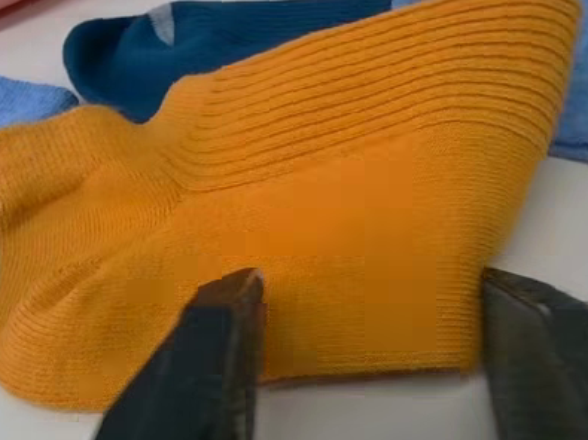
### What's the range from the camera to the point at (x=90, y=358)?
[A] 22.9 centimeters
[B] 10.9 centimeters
[B] 10.9 centimeters

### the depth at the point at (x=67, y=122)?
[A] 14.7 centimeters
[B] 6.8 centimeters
[A] 14.7 centimeters

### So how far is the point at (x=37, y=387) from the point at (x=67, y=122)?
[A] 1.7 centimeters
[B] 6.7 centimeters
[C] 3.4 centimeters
[B] 6.7 centimeters

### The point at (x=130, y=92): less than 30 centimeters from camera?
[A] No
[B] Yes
[B] Yes

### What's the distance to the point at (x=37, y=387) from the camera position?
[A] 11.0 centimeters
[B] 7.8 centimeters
[A] 11.0 centimeters

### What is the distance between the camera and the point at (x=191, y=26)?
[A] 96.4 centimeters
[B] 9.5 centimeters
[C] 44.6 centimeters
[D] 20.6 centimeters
[D] 20.6 centimeters

